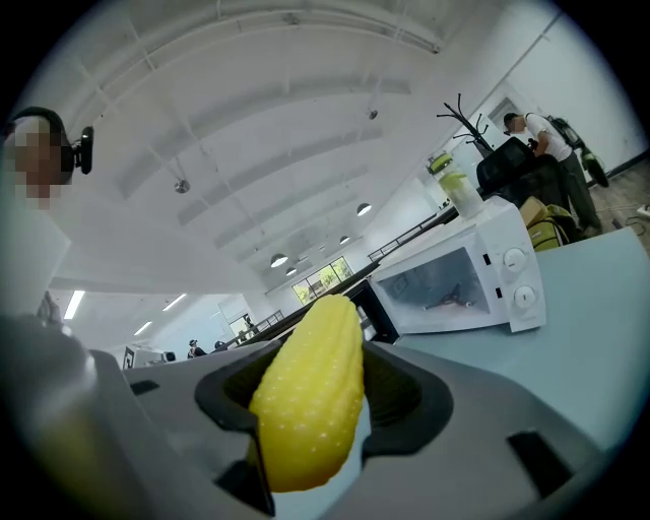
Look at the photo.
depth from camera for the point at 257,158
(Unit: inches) About 97.5 in.
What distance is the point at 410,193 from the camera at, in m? About 4.211 m.
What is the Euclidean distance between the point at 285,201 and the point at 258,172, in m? About 1.342 m.
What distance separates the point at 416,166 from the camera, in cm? About 338.3 cm.
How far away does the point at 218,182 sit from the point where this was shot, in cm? About 239.7 cm.
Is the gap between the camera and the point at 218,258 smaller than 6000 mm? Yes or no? Yes.
